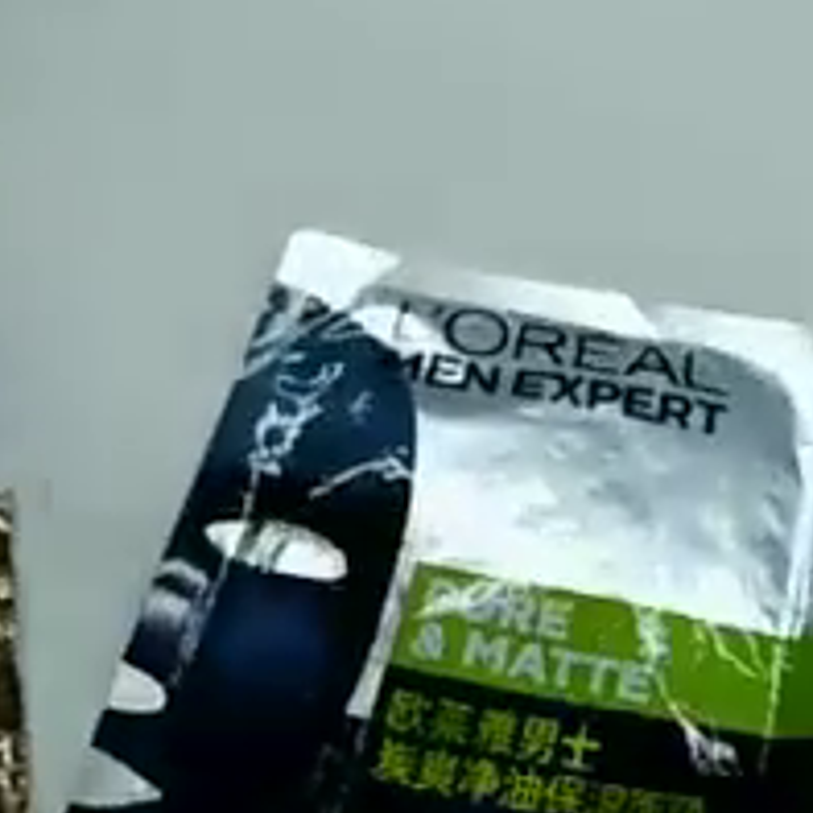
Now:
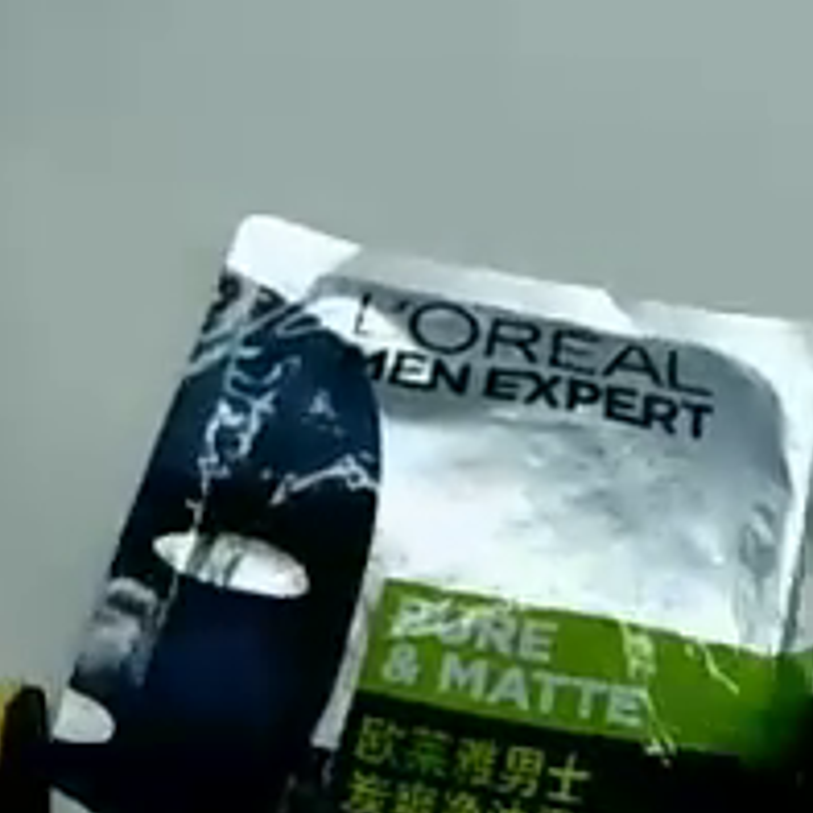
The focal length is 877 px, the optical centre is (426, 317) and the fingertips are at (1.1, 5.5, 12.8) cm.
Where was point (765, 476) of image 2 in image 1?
[777, 469]
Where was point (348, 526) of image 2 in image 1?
[384, 514]
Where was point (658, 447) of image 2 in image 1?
[674, 442]
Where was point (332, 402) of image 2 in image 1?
[372, 402]
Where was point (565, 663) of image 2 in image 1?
[580, 641]
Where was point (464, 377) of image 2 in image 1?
[494, 378]
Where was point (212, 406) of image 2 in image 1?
[262, 406]
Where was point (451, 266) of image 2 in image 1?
[485, 275]
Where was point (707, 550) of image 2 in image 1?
[720, 538]
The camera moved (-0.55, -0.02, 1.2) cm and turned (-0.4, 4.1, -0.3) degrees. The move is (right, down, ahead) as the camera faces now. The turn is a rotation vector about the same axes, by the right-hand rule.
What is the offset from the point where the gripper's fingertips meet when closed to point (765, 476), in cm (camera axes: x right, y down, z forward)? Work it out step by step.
Same point in image 1: (777, 469)
Lens distortion: large, but it has little effect on this depth
Corrected for the turn = (777, 469) rotated by (0.4, -4.1, 0.3) degrees = (705, 461)
Parallax in x = 705 - 765 = -60 px
Pixels from centre = 705 - 426 = 279 px
Depth = (focal length * move right - pixels from centre * move ahead) / parallax = (877 * (-0.55) - 279 * 1.2) / (-60) = (-482.35 - 334.8) / (-60) = -817.15 / (-60) = 13.6 cm
Right of the camera ≈ 5.6 cm
Down from the camera ≈ 2.6 cm
From the fingertips = (right, down, depth) - fingertips = (5.6, 2.6, 13.6) - (1.1, 5.5, 12.8) = (4.5, -2.9, 0.8) cm
Would the fingertips close on that exact spot? no
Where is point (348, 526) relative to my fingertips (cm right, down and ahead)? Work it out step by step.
Same point in image 1: (384, 514)
Lens distortion: small
Corrected for the turn = (384, 514) rotated by (0.4, -4.1, 0.3) degrees = (320, 508)
Parallax in x = 320 - 348 = -28 px
Pixels from centre = 320 - 426 = -106 px
Depth = (focal length * move right - pixels from centre * move ahead) / parallax = (877 * (-0.55) - (-106) * 1.2) / (-28) = (-482.35 - (-127.2)) / (-28) = -355.15 / (-28) = 12.7 cm
Right of the camera = (x - centre x) * depth / focal length = (348 - 426) * 12.7 / 877 = -1.1 cm
Down from the camera = (y - centre y) * depth / focal length = (526 - 317) * 12.7 / 877 = 3.0 cm
From the fingertips = (right, down, depth) - fingertips = (-1.1, 3.0, 12.7) - (1.1, 5.5, 12.8) = (-2.2, -2.5, -0.1) cm
Would the fingertips close on that exact spot? no
